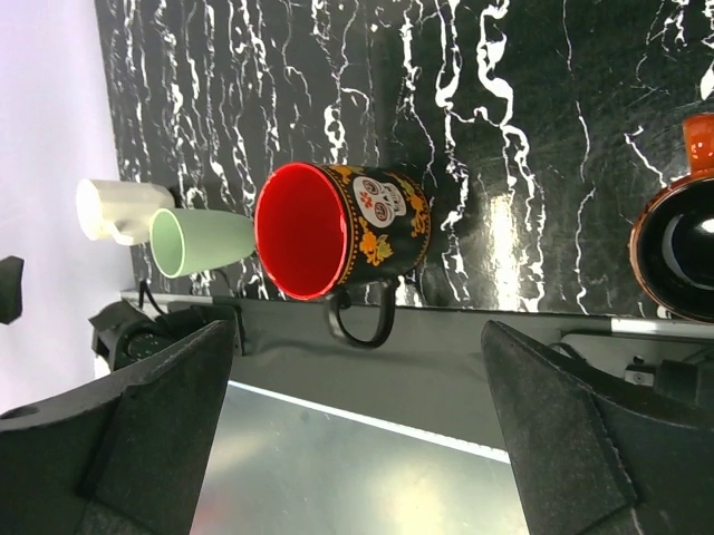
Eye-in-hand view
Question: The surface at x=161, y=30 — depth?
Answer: 24.8 inches

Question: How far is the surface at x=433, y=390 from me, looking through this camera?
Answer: 16.0 inches

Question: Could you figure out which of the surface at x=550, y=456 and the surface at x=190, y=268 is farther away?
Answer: The surface at x=190, y=268

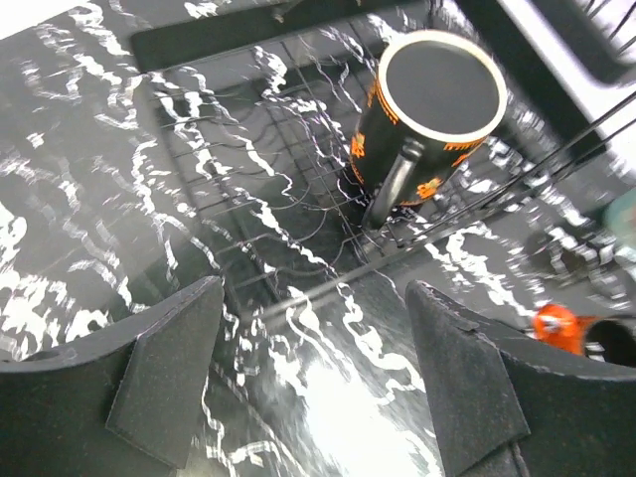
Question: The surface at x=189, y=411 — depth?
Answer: 4.5 inches

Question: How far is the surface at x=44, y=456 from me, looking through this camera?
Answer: 2.3 inches

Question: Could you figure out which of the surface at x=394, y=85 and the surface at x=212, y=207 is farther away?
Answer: The surface at x=212, y=207

